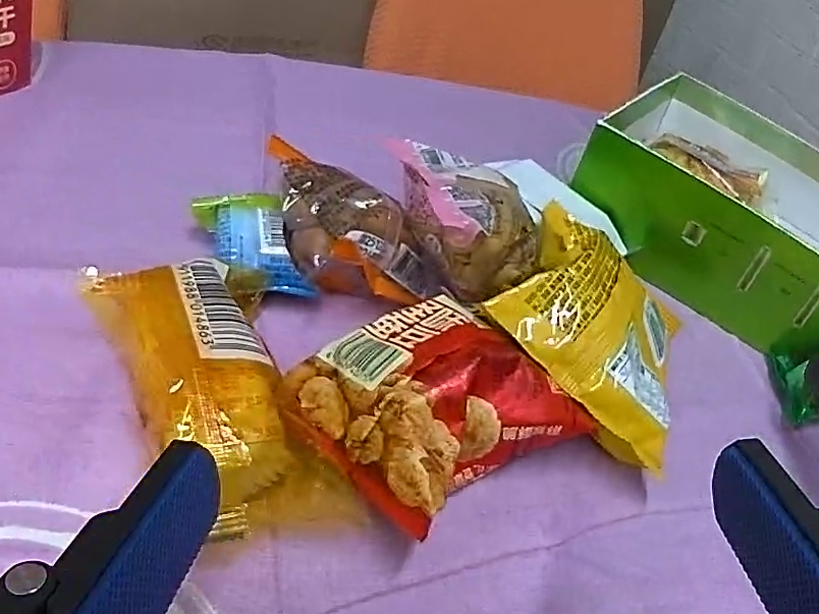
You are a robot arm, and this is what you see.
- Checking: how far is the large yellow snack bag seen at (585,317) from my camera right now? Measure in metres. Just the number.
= 0.222
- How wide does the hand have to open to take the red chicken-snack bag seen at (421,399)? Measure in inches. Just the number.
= 2.7
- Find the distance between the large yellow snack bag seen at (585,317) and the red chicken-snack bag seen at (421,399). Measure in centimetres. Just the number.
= 7.5
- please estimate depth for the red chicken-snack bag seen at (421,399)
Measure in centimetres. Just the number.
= 17.6
